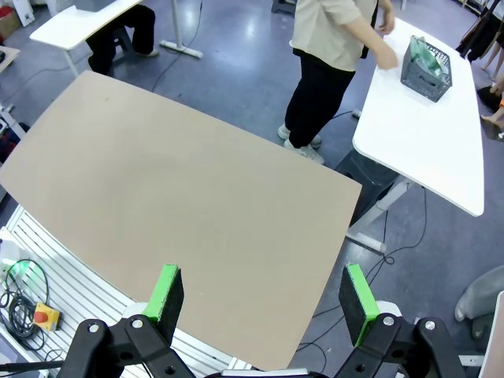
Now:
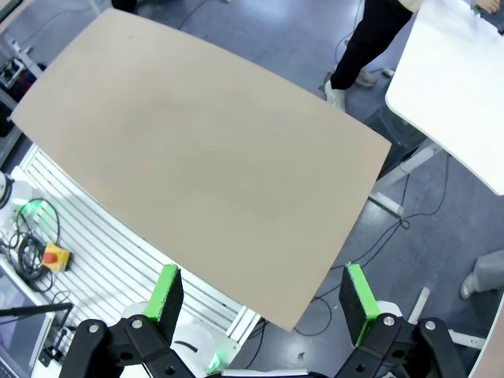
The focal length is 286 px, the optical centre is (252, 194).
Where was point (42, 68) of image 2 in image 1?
[25, 129]
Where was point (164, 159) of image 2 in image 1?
[145, 220]
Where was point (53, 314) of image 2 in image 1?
[46, 372]
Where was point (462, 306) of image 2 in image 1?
[457, 329]
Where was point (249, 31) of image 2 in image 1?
[221, 87]
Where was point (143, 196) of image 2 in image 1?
[127, 256]
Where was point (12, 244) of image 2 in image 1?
[3, 303]
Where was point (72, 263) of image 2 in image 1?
[62, 322]
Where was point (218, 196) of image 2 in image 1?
[199, 253]
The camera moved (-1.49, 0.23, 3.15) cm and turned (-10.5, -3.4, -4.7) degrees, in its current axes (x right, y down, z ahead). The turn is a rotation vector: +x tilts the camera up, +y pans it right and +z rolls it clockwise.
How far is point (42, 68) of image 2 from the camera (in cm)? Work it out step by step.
Same point in image 1: (25, 129)
Lens distortion: too large to triangulate
Depth by eye ≈ 180.0 cm
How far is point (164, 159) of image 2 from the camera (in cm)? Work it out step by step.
Same point in image 1: (145, 220)
Lens distortion: too large to triangulate
Depth by eye ≈ 73.4 cm
